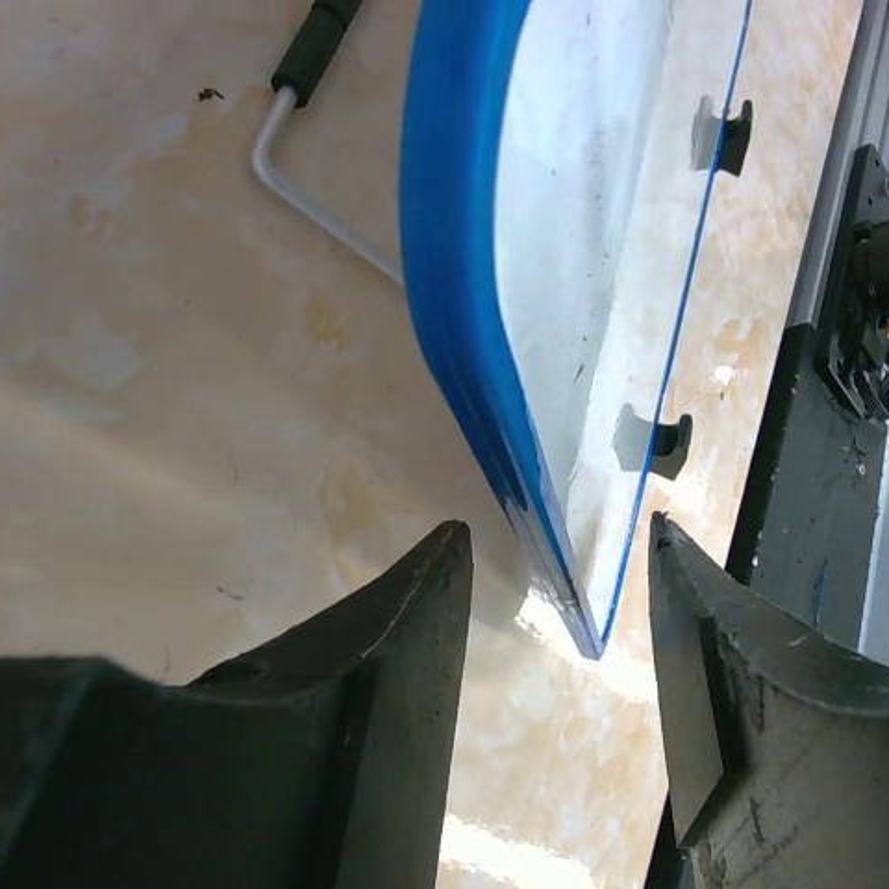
From the fingertips, the distance to the black grip located at (x=302, y=69) comes to 142 mm.
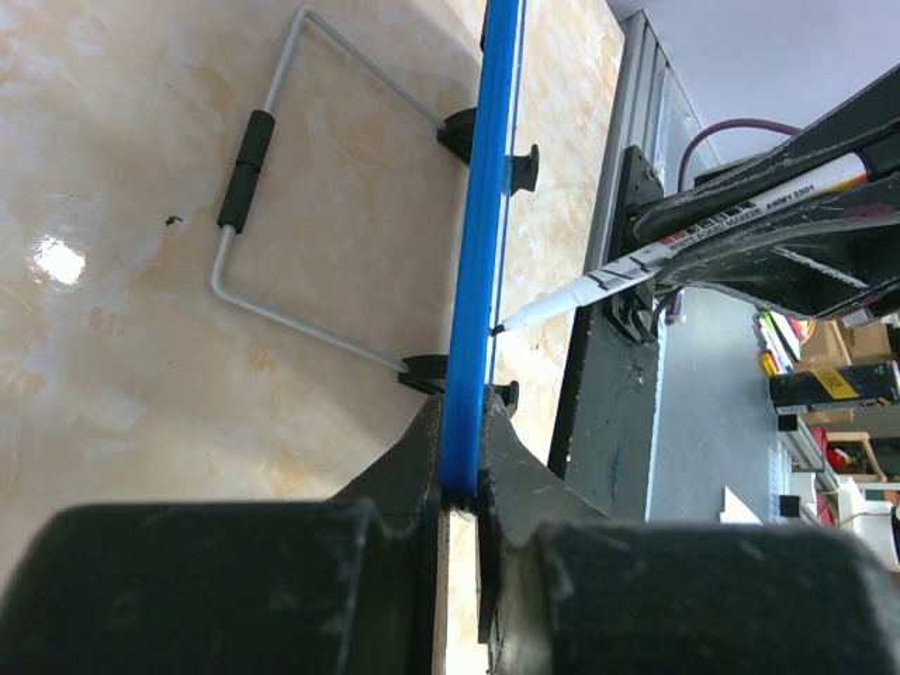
From the fingertips, the distance to the marker located at (x=841, y=172) comes to 132 mm.
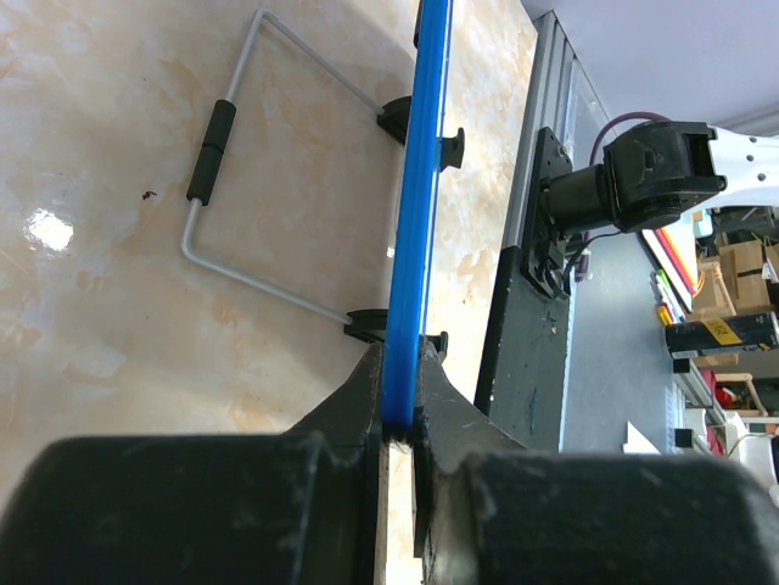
From the fingertips, the distance to the black grip located at (x=220, y=124) comes to 145 mm.
